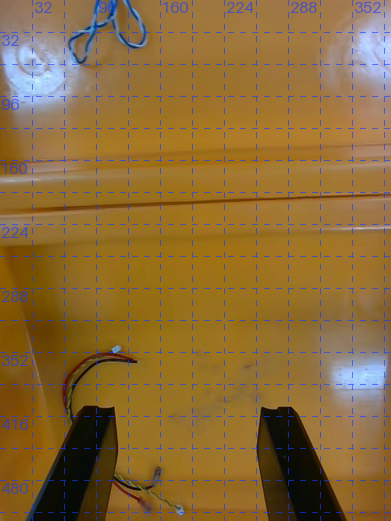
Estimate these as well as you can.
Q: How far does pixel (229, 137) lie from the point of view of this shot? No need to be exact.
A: around 187 mm
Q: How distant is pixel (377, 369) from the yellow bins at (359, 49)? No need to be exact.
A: around 209 mm
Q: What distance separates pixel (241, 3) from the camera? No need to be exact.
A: around 165 mm
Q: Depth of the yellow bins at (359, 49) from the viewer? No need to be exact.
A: around 171 mm
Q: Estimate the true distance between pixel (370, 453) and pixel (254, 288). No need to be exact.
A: around 178 mm
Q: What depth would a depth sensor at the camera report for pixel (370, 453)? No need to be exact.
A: around 259 mm
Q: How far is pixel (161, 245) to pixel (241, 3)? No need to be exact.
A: around 139 mm
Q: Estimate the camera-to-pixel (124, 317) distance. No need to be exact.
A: around 226 mm
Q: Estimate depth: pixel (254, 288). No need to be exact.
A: around 216 mm
